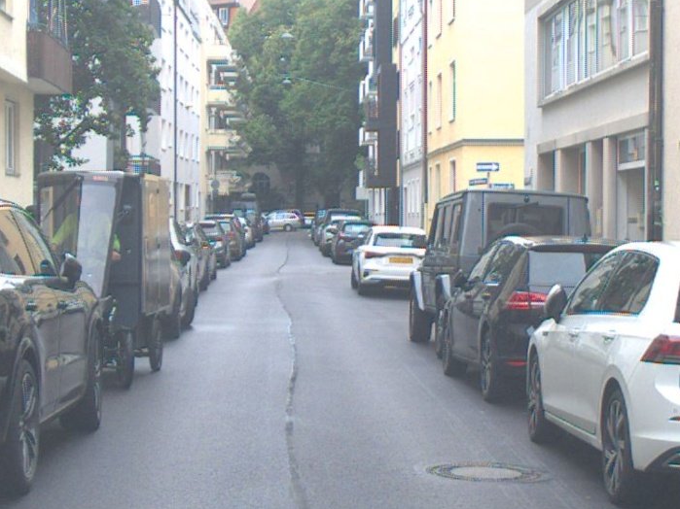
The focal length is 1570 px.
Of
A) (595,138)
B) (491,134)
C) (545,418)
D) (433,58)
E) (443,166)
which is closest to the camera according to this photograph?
(545,418)

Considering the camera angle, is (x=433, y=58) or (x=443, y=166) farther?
(x=433, y=58)

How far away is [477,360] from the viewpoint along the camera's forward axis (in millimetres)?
15461

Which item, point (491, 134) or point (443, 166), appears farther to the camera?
point (443, 166)

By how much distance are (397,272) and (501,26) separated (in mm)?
20453

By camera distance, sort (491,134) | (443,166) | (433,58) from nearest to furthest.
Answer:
(491,134) < (443,166) < (433,58)

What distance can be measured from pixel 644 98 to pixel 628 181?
236cm

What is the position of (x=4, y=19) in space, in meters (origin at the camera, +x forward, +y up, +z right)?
(29.42, 4.23, -6.33)

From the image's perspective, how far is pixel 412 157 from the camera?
72796 mm

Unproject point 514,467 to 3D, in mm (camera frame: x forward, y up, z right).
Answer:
(9984, -1286, 1097)

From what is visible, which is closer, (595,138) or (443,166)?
(595,138)

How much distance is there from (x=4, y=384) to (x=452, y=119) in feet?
158

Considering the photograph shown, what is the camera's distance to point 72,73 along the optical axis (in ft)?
121

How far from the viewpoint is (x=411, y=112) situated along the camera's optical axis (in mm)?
72866

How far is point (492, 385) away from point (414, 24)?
2240 inches

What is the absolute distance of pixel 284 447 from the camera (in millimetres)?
10723

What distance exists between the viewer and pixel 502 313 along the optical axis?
13.8m

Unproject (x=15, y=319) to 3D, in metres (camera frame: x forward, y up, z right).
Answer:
(8.55, -0.33, -1.78)

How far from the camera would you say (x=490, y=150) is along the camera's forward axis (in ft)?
171

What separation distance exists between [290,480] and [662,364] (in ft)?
7.55

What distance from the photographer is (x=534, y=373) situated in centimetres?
1195

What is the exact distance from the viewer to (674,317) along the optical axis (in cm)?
865

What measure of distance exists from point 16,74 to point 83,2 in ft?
34.4
